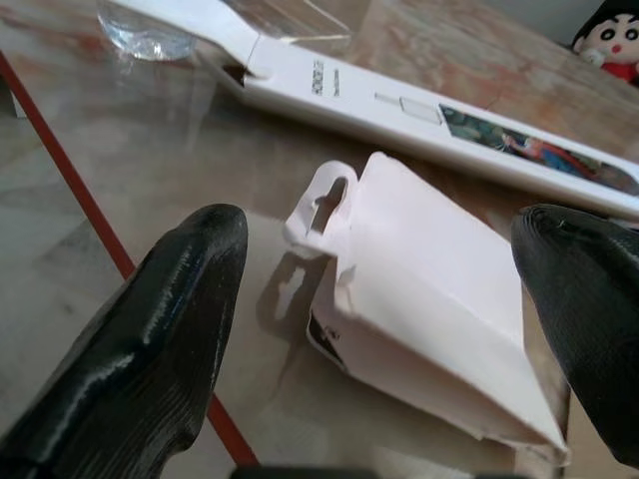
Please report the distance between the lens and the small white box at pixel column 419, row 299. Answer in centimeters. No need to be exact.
From the viewpoint of this photo, the small white box at pixel column 419, row 299 is 12 centimeters away.
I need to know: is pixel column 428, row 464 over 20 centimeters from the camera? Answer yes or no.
No.
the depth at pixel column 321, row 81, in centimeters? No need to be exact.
Looking through the camera, pixel column 321, row 81 is about 18 centimeters away.
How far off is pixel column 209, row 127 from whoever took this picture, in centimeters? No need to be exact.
Pixel column 209, row 127 sits 18 centimeters from the camera.
